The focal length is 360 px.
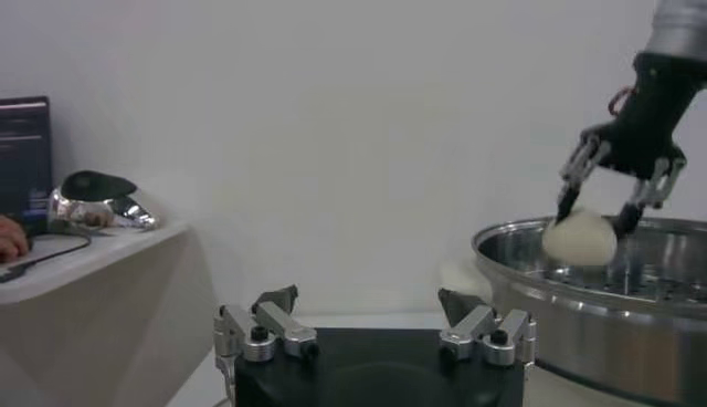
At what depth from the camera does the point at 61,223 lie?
63.2 centimetres

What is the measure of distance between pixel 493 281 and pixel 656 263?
0.264m

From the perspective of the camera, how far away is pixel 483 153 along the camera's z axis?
64.7cm

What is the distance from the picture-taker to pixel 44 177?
68.2cm

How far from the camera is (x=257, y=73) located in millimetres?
650

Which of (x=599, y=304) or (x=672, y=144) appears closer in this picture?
(x=599, y=304)

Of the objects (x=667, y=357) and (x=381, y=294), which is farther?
(x=381, y=294)

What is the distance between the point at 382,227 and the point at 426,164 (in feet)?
0.470

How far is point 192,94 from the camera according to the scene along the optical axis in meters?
0.668

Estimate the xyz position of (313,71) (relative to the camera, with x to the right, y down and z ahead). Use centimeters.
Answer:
(-7.4, -23.5, 64.1)

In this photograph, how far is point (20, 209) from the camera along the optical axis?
66.9 centimetres

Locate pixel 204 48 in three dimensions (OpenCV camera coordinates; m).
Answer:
(-0.271, -0.281, 0.649)

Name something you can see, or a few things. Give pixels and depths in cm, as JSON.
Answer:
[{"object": "steel pot", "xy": [597, 304], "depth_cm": 24.5}]

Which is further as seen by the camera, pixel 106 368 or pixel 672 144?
pixel 106 368

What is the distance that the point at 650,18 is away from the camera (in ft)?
1.894

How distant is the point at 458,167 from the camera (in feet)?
2.152

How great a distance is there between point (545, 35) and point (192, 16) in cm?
60.8

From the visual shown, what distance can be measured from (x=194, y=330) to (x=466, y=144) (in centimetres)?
66.9
